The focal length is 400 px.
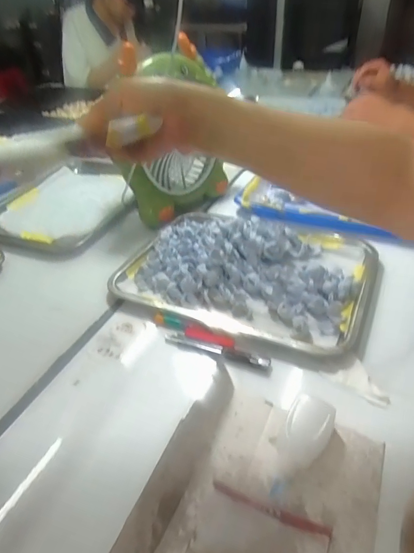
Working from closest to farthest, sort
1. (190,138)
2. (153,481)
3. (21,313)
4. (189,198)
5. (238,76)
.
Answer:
1. (153,481)
2. (190,138)
3. (21,313)
4. (189,198)
5. (238,76)

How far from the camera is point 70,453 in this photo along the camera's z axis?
1.318 feet

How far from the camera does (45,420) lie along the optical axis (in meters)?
0.420

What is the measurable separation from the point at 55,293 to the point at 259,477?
0.412m

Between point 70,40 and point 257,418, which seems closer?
point 257,418

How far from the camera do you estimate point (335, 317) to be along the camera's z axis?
51.2 centimetres

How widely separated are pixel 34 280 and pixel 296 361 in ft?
1.387

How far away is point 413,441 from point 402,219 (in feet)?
0.690

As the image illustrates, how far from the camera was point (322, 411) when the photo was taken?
37.6 centimetres

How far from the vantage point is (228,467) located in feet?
1.191

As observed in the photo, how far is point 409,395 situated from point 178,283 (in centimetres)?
31.7

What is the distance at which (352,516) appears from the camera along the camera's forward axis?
1.080 ft

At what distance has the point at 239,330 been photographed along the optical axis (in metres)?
0.498

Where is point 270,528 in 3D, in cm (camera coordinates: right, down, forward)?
(5.1, 20.4, 32.1)

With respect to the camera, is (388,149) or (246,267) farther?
(246,267)

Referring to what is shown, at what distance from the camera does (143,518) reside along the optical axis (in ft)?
0.993

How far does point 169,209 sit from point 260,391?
403 millimetres

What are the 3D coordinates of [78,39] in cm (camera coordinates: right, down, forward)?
(-56.5, -103.7, 177.3)

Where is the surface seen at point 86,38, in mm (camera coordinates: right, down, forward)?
(-525, -1038, 1764)

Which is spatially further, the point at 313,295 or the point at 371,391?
the point at 313,295

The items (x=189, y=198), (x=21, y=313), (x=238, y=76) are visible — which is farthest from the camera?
(x=238, y=76)

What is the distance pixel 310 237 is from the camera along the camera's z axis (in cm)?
65.6

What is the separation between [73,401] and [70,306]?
186mm
